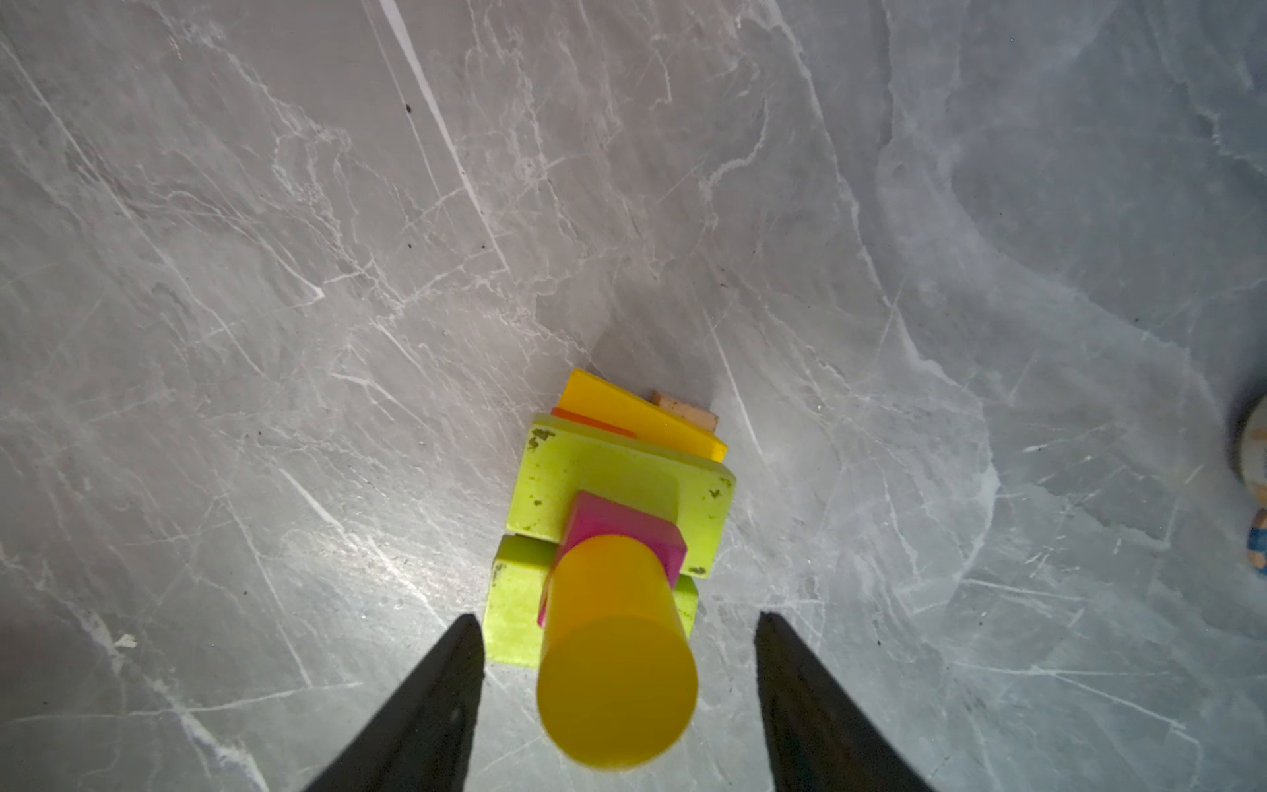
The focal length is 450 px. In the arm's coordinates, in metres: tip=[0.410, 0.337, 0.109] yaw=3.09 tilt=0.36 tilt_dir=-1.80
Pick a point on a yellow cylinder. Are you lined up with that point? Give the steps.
Yellow cylinder: at (617, 683)
Spot straight below the gripper: (613, 638)
Gap right in the picture ~ 0.000 m
Gap up in the picture ~ 0.001 m
Picture right, in the arm's axes = (cos(yaw), sin(yaw)) = (cos(3.09), sin(3.09)) = (-0.999, 0.052)
Picture up, in the arm's axes = (-sin(yaw), cos(yaw)) = (-0.052, -0.999)
Move = gap right * picture right + gap up * picture up = 0.000 * (-0.999, 0.052) + 0.001 * (-0.052, -0.999) = (0.000, -0.001) m
New position = tip + move = (0.410, 0.337) + (0.000, -0.001) = (0.410, 0.336) m
Distance to move = sqrt(0.000**2 + (-0.001)**2) = 0.001 m
Lined up (within 0.02 m)? 0.001 < 0.02, so yes
